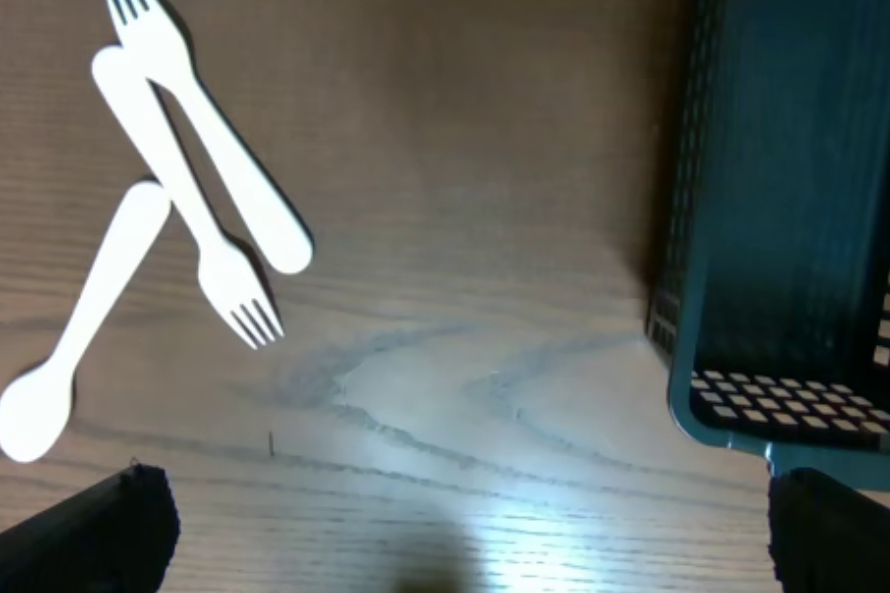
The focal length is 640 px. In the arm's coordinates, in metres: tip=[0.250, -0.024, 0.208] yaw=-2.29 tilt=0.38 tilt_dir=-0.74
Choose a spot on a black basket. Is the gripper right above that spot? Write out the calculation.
Black basket: at (851, 179)
Spot straight below the gripper: (457, 311)
Gap right in the picture ≈ 0.189 m
Gap up in the picture ≈ 0.066 m
Picture right, in the arm's axes = (cos(yaw), sin(yaw)) = (cos(-2.29), sin(-2.29)) = (-0.659, -0.752)
Picture up, in the arm's axes = (-sin(yaw), cos(yaw)) = (0.752, -0.659)
Move = gap right × picture right + gap up × picture up = 0.189 × (-0.659, -0.752) + 0.066 × (0.752, -0.659) = (-0.075, -0.186) m
Goal = tip + move = (0.250, -0.024) + (-0.075, -0.186) = (0.175, -0.210) m
Distance to move = √((-0.075)² + (-0.186)²) = 0.201 m
Lined up (within 0.02 m)? 0.201 ≥ 0.02, so no
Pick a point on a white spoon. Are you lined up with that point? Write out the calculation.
White spoon: at (75, 336)
Spot straight below the gripper: (457, 311)
Gap right in the picture ≈ -0.192 m
Gap up in the picture ≈ -0.016 m
Picture right, in the arm's axes = (cos(yaw), sin(yaw)) = (cos(-2.29), sin(-2.29)) = (-0.659, -0.752)
Picture up, in the arm's axes = (-sin(yaw), cos(yaw)) = (0.752, -0.659)
Move = gap right × picture right + gap up × picture up = -0.192 × (-0.659, -0.752) + (-0.016) × (0.752, -0.659) = (0.114, 0.155) m
Goal = tip + move = (0.250, -0.024) + (0.114, 0.155) = (0.364, 0.131) m
Distance to move = √(0.114² + 0.155²) = 0.192 m
Lined up (within 0.02 m)? 0.192 ≥ 0.02, so no
